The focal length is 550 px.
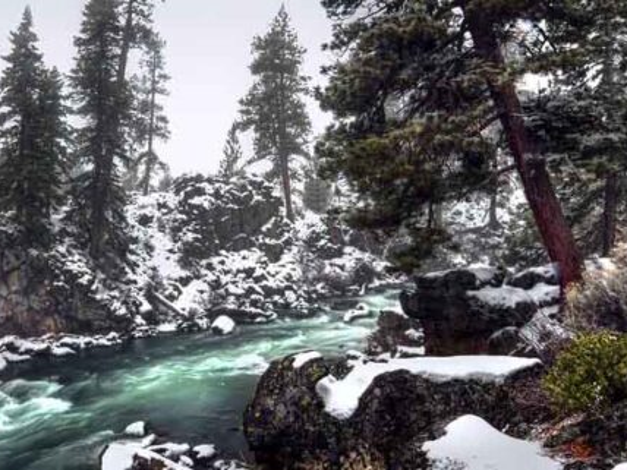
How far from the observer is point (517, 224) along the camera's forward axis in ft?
87.1

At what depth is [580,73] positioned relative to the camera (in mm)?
11307

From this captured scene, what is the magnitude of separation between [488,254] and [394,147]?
129 ft

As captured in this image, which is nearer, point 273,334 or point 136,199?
point 273,334

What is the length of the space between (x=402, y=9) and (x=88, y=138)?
2066cm

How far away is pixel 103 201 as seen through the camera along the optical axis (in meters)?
27.4

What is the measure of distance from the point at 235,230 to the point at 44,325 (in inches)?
648

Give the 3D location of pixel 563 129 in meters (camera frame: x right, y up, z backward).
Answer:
(4.79, 2.07, -11.52)

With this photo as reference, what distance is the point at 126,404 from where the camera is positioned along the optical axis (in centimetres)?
1508

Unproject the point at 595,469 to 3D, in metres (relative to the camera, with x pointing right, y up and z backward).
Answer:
(2.23, -1.90, -4.78)

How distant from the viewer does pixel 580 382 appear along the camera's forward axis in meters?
5.77

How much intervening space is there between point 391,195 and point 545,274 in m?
4.80

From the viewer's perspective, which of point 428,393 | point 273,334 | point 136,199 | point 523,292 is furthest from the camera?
point 136,199

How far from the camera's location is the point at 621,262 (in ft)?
36.7

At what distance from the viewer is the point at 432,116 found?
1054cm

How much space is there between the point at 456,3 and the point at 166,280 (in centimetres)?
2345

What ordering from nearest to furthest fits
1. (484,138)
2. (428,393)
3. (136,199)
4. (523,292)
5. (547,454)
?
(547,454) → (428,393) → (484,138) → (523,292) → (136,199)

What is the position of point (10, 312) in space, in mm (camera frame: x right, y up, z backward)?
(-12779, -3265, -21542)

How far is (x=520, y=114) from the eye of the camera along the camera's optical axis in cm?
1100

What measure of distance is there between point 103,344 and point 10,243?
20.0 ft

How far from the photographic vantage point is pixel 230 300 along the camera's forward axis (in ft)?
102

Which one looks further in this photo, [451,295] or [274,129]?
[274,129]

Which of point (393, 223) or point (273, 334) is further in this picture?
point (273, 334)
